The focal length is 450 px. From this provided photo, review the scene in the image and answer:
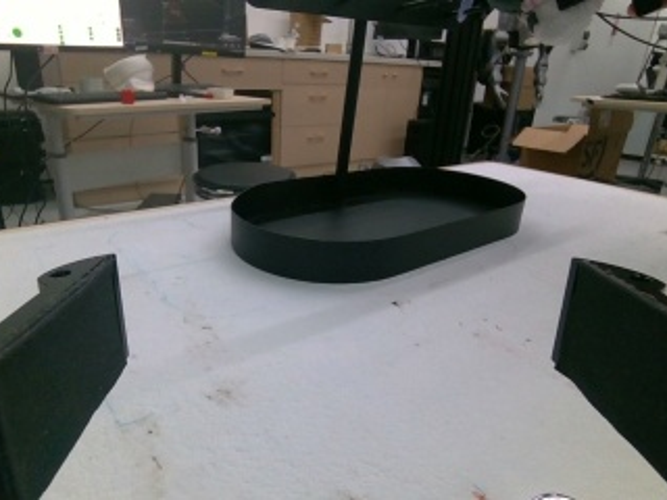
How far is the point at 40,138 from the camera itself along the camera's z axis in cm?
222.8

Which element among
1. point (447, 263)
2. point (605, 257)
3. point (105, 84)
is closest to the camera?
point (447, 263)

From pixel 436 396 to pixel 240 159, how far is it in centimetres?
285.9

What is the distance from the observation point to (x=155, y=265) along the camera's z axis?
0.997ft

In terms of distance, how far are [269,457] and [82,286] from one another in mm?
113

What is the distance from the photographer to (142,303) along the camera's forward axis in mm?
255

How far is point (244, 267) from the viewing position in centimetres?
31.0

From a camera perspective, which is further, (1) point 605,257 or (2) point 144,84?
(2) point 144,84

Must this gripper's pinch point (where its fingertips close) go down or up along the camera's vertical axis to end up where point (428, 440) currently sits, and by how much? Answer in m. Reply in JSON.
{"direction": "down", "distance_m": 0.067}

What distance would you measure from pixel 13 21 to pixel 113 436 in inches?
63.72

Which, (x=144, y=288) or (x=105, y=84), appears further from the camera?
(x=105, y=84)

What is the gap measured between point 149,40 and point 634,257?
1770 millimetres

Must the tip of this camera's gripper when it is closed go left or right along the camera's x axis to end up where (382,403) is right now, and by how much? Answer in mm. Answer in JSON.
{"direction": "right", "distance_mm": 20}

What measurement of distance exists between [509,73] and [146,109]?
2.730 metres

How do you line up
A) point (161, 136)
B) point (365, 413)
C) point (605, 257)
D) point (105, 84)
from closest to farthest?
1. point (365, 413)
2. point (605, 257)
3. point (105, 84)
4. point (161, 136)

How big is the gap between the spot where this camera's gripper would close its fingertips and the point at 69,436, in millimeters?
66

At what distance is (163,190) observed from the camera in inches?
95.45

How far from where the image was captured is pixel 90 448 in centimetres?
15.6

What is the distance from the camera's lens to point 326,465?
0.530 ft

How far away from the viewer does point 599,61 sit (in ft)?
11.729

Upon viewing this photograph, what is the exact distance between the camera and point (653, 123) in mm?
3373

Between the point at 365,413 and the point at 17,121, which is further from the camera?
the point at 17,121

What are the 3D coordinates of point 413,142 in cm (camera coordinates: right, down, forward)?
(60.4, -82.2, 352.4)

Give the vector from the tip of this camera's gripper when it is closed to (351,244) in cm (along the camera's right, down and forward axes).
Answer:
(1.0, -1.0, 17.6)

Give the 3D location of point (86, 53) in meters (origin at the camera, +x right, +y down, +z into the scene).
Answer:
(-0.915, -0.731, 1.584)

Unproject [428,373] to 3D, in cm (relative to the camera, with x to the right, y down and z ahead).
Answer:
(4.4, 5.8, 21.7)

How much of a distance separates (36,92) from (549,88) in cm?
372.0
